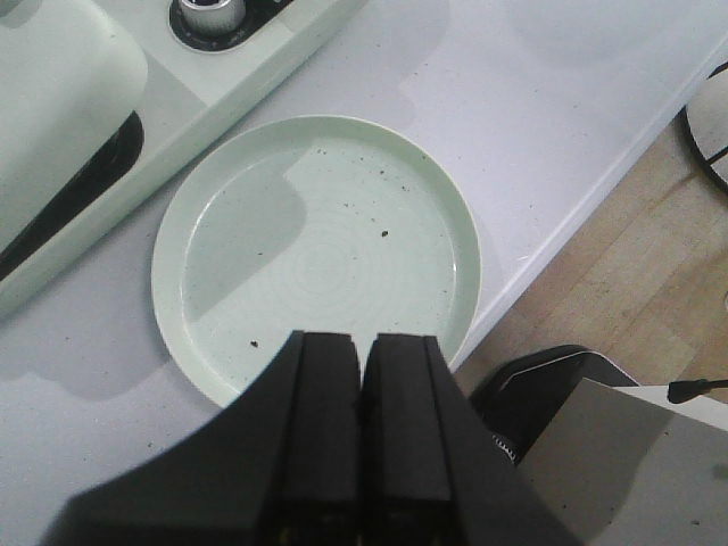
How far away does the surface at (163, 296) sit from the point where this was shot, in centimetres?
It's roughly 31.0 cm from the lens.
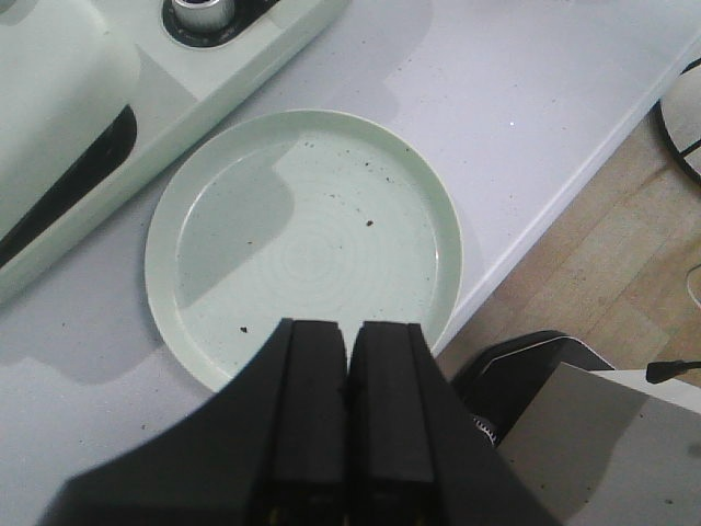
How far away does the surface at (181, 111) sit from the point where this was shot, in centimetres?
It's roughly 29.6 cm from the lens.
